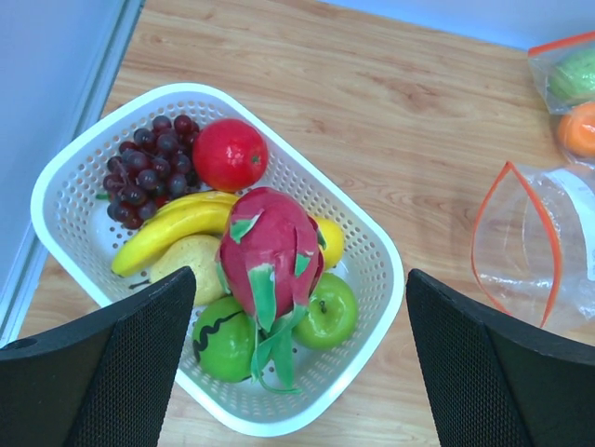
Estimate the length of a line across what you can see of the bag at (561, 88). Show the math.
Actual span ≈ 16.1 cm
Edges: (561, 40), (561, 151)
Span in the image = 151 − 40 = 111 px
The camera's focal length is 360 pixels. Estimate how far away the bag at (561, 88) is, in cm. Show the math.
Distance = focal length × actual span / span in the image = 360 × 16.1 / 111 = 52.2 cm
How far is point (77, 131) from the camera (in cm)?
48.5
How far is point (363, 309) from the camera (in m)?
0.394
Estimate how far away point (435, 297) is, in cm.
11.5
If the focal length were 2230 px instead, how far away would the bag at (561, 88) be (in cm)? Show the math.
Distance = focal length × actual span / span in the image = 2230 × 16.1 / 111 = 323.5 cm
